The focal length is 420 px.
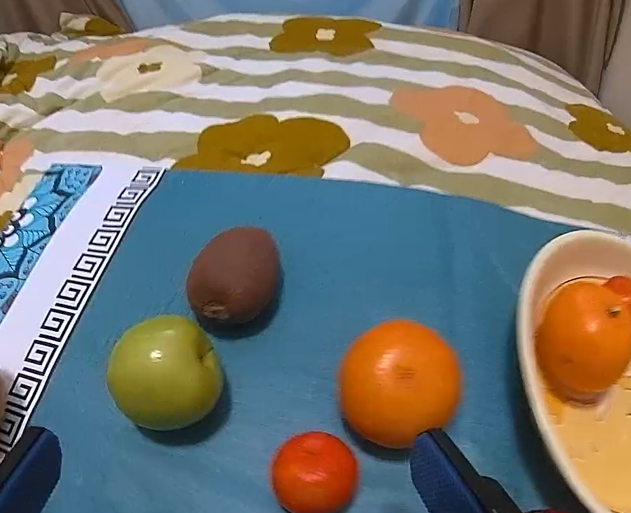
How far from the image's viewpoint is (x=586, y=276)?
249 millimetres

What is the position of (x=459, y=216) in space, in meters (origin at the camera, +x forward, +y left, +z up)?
(0.295, -0.107, 0.031)

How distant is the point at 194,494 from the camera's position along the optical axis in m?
0.167

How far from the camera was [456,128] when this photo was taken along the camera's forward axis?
0.708 meters

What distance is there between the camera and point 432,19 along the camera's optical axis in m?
1.271

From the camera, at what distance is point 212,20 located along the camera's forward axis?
1.054 metres

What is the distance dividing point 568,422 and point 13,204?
31.98 inches

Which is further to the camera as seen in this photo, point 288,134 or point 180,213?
point 288,134

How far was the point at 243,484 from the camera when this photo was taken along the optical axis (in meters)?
0.172

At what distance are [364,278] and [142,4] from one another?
154.3 cm

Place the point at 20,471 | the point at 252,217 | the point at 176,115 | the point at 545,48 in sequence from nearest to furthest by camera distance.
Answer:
the point at 20,471, the point at 252,217, the point at 176,115, the point at 545,48

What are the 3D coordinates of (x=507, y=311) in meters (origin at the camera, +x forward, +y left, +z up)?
(0.240, -0.121, -0.030)

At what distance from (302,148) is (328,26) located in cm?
56.8

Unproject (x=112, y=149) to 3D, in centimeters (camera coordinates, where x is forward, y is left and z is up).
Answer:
(69.4, 36.5, 21.0)

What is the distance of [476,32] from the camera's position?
1152mm

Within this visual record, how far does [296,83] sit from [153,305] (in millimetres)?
689

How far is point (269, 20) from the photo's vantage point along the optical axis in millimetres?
1039

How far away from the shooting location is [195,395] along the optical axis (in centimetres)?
16.7

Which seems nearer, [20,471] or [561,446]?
[20,471]

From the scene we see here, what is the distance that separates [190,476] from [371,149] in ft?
1.875

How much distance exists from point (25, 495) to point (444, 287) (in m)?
0.238

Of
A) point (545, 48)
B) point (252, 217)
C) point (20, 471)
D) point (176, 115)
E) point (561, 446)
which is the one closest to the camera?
point (20, 471)

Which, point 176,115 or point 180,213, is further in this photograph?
point 176,115
